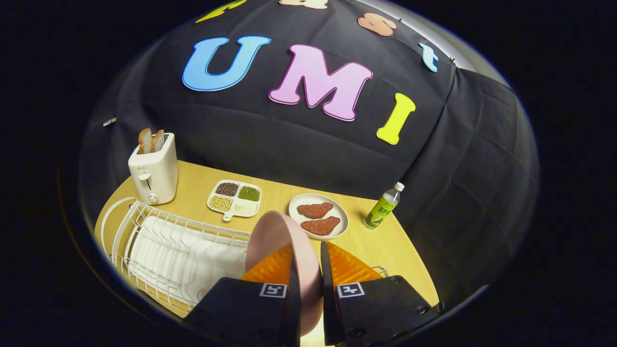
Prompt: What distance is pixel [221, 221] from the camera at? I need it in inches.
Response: 13

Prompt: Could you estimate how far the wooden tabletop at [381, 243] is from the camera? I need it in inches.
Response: 18

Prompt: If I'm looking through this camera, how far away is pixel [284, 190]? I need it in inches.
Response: 22

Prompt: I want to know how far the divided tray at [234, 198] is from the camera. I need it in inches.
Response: 16

